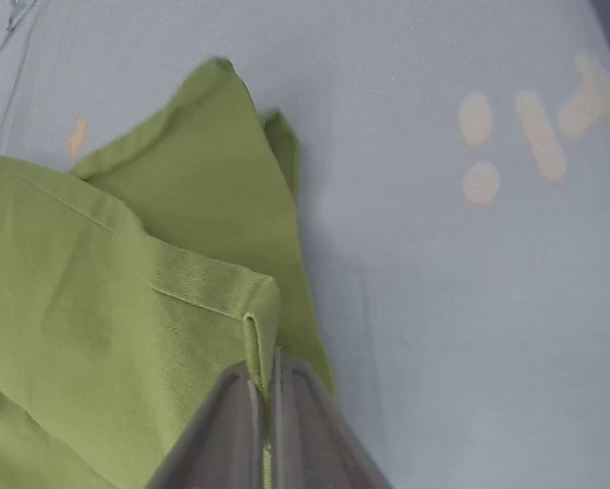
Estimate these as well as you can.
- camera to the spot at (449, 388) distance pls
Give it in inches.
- The depth is 4.0 inches.
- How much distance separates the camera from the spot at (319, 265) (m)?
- About 0.127 meters from the camera.
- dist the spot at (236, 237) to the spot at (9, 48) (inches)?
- About 36.1 inches apart.
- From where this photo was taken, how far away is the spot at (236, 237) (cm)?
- About 12.9 centimeters from the camera.
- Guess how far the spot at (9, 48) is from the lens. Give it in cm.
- Looks like 62.4 centimeters.
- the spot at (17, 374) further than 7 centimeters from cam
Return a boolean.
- True
